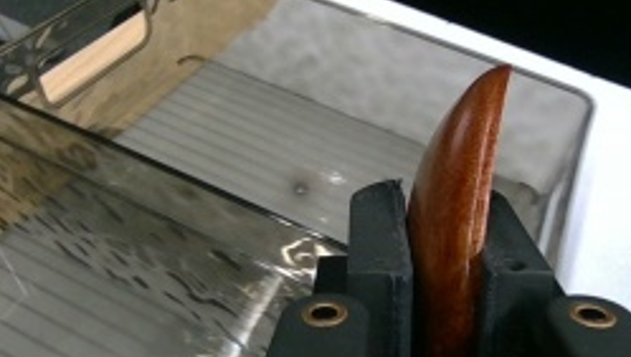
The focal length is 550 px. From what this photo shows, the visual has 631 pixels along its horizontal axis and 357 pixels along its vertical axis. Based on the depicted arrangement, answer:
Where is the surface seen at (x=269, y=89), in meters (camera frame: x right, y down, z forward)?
(-0.030, -0.060, 0.378)

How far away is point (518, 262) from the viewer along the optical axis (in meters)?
0.077

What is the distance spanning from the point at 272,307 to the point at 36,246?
0.428 feet

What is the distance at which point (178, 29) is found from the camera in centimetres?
36.8

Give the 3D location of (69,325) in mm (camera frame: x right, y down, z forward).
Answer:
(-107, 65, 252)

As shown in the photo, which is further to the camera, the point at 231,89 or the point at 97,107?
the point at 231,89

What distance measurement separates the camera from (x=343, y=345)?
6.4 centimetres

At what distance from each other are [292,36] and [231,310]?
0.178 meters

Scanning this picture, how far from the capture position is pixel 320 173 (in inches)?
12.92

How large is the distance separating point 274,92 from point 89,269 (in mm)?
166

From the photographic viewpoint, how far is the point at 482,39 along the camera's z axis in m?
0.426

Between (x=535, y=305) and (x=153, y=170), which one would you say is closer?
(x=535, y=305)

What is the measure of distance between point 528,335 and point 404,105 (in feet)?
0.900

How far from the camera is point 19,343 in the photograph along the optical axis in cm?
24.6

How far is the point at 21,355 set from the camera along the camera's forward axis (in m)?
0.243

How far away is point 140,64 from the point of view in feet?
1.146
